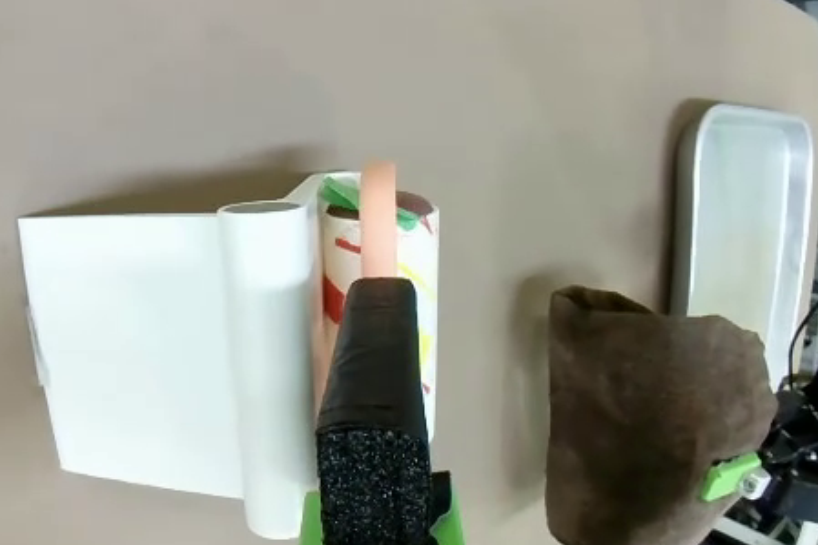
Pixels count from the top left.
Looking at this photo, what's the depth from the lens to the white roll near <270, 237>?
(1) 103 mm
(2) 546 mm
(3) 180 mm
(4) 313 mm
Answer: 3
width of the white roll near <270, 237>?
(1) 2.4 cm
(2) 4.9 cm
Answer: 1
